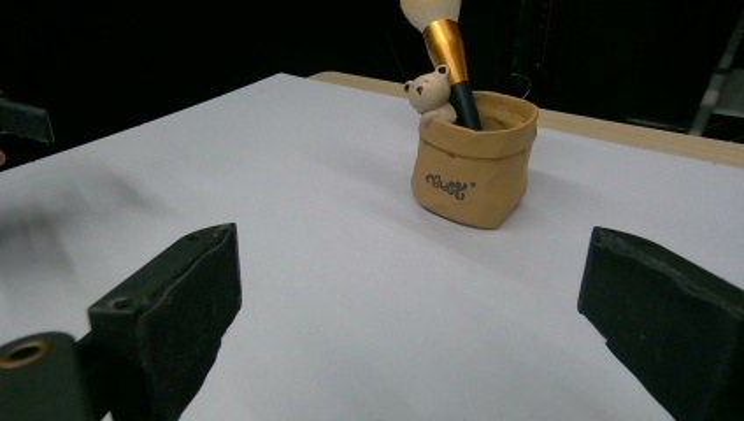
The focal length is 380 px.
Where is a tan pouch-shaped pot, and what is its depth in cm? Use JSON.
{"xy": [469, 179], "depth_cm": 25.2}
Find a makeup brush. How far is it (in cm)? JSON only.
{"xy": [437, 28], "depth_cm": 26.9}
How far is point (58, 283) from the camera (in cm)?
27.9
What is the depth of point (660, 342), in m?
0.069
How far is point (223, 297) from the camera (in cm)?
7.3
